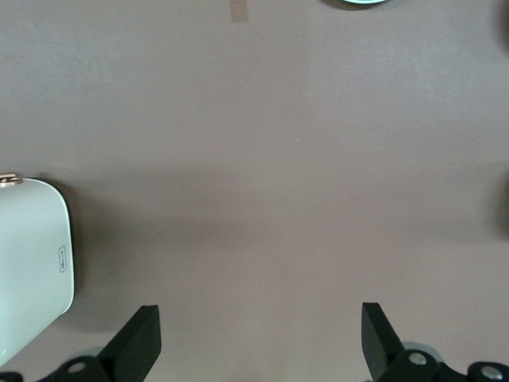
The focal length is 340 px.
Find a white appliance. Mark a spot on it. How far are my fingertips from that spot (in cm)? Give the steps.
Where the fingertips would meet: at (262, 310), depth ~ 16.4 cm
White appliance: at (36, 246), depth ~ 45.8 cm
Forward = object depth - fingertip depth = 45.8 - 16.4 = 29.4 cm
Right of the fingertips ~ -32.6 cm
Down from the fingertips ~ 2.5 cm
Straight-line distance = sqrt(forward**2 + right**2 + down**2) = sqrt(29.4**2 + (-32.6)**2 + 2.5**2) = 44.0 cm
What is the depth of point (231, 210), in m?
0.540
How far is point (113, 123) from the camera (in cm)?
50.8
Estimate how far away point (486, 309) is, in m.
0.585
